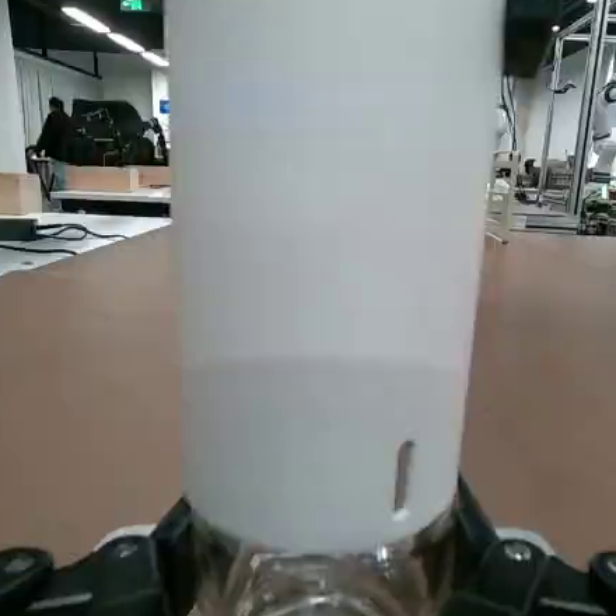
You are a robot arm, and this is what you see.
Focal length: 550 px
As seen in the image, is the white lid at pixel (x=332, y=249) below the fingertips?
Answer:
No.
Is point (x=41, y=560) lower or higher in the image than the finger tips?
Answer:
In the image, point (x=41, y=560) appears lower than the finger tips.
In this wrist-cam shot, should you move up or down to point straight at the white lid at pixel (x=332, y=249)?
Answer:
Nudge it up.
